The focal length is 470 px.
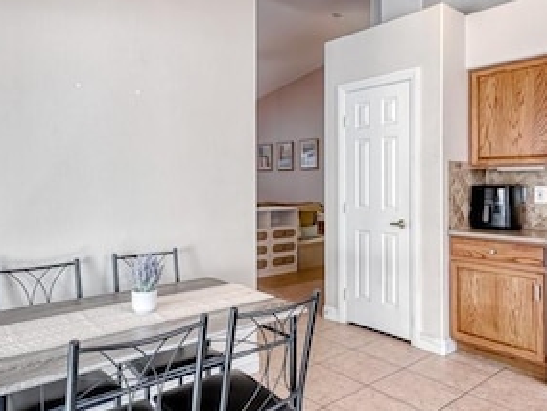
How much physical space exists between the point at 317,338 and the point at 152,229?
183cm

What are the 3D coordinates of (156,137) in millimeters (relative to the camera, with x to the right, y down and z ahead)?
(-649, -373, 2471)

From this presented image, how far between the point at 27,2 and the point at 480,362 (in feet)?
11.5

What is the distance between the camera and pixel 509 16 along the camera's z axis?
133 inches

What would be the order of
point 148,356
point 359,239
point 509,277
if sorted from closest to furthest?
point 148,356 < point 509,277 < point 359,239

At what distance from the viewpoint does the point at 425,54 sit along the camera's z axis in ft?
11.2

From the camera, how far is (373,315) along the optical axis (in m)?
3.89

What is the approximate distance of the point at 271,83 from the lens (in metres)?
8.58

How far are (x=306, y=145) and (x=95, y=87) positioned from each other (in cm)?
643

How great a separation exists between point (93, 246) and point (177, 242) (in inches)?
19.5

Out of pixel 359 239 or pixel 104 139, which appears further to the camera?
pixel 359 239

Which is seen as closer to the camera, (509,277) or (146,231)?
(146,231)

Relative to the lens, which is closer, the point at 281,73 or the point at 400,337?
the point at 400,337

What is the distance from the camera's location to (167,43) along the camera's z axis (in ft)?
8.26

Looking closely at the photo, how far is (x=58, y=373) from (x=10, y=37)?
4.81 ft

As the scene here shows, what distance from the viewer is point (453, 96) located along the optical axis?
348 centimetres

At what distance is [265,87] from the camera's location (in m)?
8.73

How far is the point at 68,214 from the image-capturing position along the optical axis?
2.14 meters

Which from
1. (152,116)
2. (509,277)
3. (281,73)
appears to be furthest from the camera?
(281,73)

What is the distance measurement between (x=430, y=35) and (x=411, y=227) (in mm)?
1389

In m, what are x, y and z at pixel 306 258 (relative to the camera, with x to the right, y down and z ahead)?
(0.40, 0.71, 6.44)

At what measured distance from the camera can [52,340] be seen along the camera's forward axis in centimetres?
153

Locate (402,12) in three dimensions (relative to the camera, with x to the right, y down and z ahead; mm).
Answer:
(1063, -1644, 4013)
